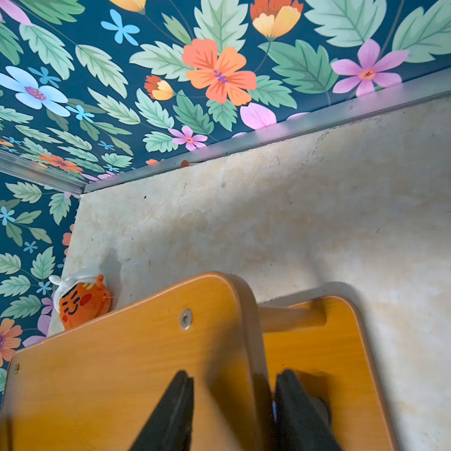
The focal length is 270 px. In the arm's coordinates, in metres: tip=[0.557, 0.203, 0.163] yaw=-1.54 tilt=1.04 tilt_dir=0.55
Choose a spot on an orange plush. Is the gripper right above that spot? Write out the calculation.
Orange plush: at (81, 302)
Spot straight below the gripper: (226, 383)
Gap right in the picture ~ -0.383 m
Gap up in the picture ~ 0.071 m
Picture right, in the arm's axes = (cos(yaw), sin(yaw)) = (cos(-1.54), sin(-1.54)) = (0.031, -1.000)
Picture up, in the arm's axes = (-sin(yaw), cos(yaw)) = (1.000, 0.031)
Move = gap right * picture right + gap up * picture up = -0.383 * (0.031, -1.000) + 0.071 * (1.000, 0.031) = (0.059, 0.385) m
New position = tip + move = (0.557, 0.203) + (0.059, 0.385) = (0.616, 0.588) m
Distance to move = sqrt(0.059**2 + 0.385**2) = 0.389 m
Lined up (within 0.02 m)? 0.389 >= 0.02, so no
